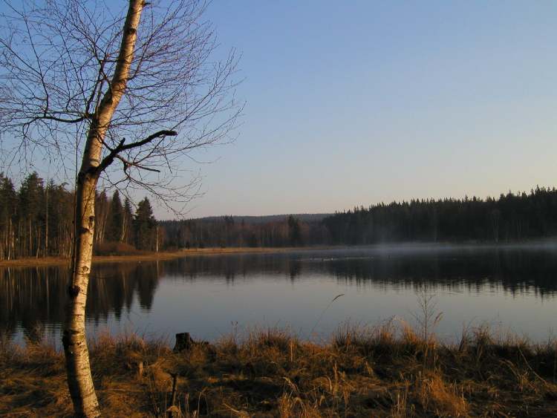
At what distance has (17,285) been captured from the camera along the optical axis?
31.3m

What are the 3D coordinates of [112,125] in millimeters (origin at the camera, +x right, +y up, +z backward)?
(-1496, 750, -4031)

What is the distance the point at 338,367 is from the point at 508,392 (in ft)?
7.53

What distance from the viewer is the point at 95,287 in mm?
31719

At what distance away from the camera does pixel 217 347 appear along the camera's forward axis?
28.0ft

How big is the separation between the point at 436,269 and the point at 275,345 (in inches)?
1355

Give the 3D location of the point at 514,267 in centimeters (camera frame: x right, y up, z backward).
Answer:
(2012, -501, -3816)

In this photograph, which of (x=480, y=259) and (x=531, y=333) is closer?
(x=531, y=333)

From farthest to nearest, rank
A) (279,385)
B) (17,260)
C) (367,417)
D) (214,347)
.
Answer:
(17,260), (214,347), (279,385), (367,417)

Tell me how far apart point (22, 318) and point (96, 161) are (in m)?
17.1

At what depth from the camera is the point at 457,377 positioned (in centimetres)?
633

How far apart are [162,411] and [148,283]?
30090 millimetres

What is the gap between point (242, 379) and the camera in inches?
241

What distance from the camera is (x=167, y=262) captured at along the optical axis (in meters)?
68.1

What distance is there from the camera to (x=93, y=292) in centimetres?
2816

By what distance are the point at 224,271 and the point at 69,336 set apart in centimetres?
4306

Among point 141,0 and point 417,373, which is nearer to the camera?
point 141,0

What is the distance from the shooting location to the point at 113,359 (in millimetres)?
7371

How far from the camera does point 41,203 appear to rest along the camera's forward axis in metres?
55.3

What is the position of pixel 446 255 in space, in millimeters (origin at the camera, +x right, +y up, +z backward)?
(24657, -6749, -65562)

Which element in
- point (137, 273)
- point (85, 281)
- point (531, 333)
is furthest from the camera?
point (137, 273)

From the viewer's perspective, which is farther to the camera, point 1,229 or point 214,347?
point 1,229

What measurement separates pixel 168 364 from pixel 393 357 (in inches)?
144
